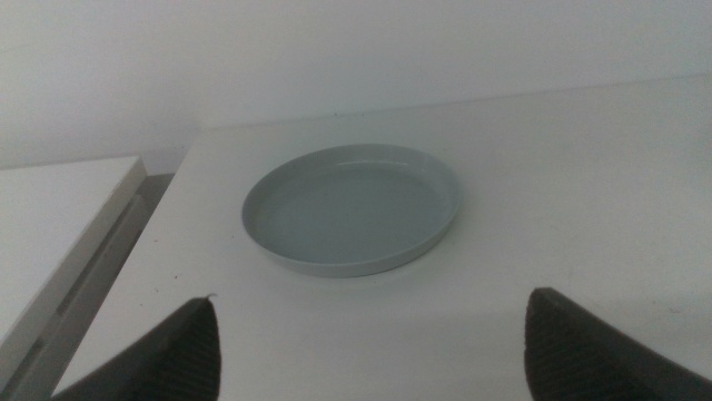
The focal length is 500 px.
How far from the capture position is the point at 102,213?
484 millimetres

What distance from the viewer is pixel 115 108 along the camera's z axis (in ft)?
1.970

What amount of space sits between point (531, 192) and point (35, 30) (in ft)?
1.777

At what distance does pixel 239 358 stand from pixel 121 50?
407 millimetres

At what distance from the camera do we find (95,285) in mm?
455

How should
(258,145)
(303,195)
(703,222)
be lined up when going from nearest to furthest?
(703,222) → (303,195) → (258,145)

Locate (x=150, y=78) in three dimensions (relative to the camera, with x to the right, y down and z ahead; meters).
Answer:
(-0.235, -0.140, 0.581)

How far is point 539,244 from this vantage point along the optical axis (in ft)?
1.222

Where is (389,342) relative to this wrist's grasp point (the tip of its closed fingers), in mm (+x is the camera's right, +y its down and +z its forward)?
(17, 57, 193)

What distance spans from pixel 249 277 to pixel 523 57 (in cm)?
40.0

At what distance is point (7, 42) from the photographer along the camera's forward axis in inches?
21.85

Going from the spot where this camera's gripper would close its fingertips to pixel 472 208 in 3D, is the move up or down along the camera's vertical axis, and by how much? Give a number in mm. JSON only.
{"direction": "up", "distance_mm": 24}

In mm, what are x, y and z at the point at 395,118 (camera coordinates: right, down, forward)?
(46, -95, 584)

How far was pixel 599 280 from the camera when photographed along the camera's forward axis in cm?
33.6

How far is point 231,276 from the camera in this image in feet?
1.254

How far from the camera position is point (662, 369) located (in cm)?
8.1

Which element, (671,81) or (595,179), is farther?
(671,81)

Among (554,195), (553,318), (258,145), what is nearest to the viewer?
(553,318)

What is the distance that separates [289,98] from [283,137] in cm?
5.3

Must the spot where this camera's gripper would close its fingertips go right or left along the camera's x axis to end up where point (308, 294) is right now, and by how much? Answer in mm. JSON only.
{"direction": "left", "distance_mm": 37}

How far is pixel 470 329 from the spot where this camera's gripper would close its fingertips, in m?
0.211

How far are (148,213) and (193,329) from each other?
0.500 metres

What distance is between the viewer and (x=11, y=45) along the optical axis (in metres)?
0.557

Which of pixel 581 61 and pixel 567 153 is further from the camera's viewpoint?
pixel 581 61

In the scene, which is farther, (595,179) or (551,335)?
(595,179)

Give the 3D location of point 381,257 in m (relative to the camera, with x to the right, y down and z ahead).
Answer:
(0.018, 0.040, 0.352)

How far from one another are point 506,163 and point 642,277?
172 millimetres
